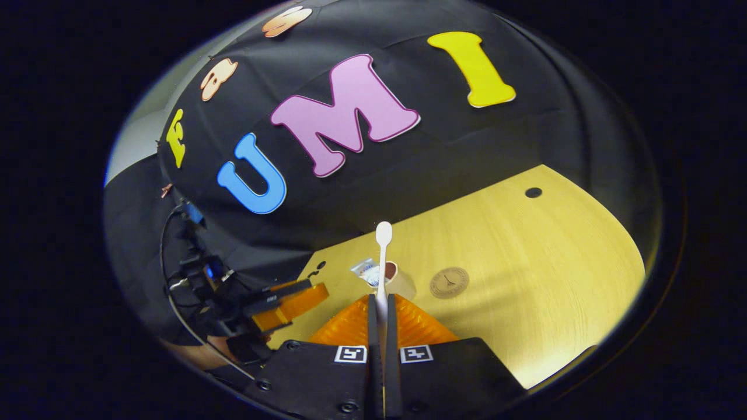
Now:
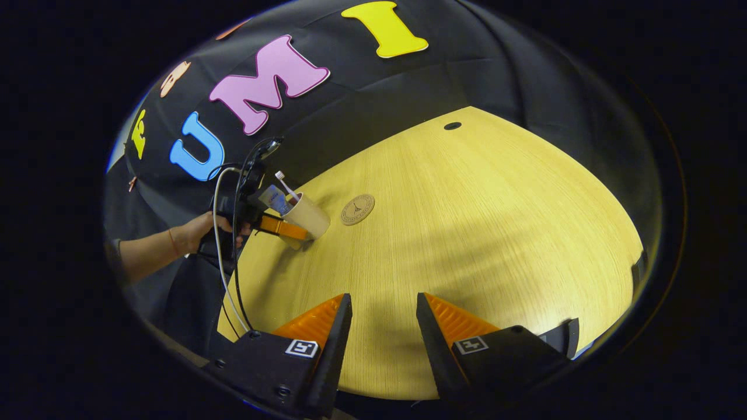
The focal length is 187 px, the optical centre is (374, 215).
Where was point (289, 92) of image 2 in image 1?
[373, 134]
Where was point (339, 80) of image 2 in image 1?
[427, 127]
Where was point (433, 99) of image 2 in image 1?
[512, 157]
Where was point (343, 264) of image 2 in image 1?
hidden
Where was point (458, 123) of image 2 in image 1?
[539, 190]
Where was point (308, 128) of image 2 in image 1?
[387, 178]
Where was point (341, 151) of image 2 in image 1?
[417, 205]
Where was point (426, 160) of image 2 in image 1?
[517, 235]
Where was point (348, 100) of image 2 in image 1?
[434, 153]
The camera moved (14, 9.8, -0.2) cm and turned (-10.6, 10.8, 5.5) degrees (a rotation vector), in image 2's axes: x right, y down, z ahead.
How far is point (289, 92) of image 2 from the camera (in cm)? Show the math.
Match in image 1: (373, 134)
Lens distortion: too large to triangulate
Estimated depth ≈ 41.0 cm
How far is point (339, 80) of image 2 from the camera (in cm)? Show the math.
Match in image 1: (427, 127)
Lens distortion: too large to triangulate
Estimated depth ≈ 41.2 cm
